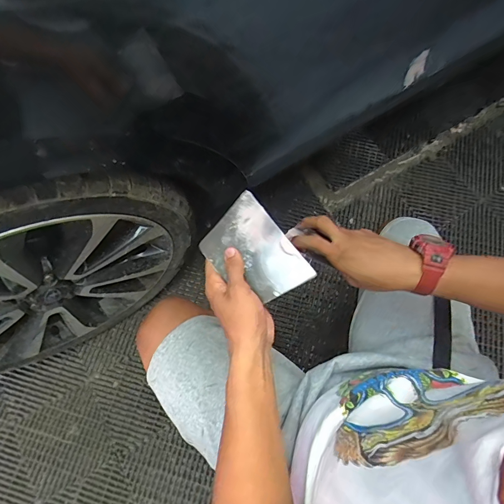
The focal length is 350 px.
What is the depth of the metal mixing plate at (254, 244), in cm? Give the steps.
Opposite edges: (239, 195), (309, 280)
Physical size ≈ 14.4 cm
Size in the image = √((309 - 239)² + (280 - 195)²) = 110 px
Distance from the camera = focal length · physical size / size in the image = 350 · 14.4 / 110 = 45.8 cm
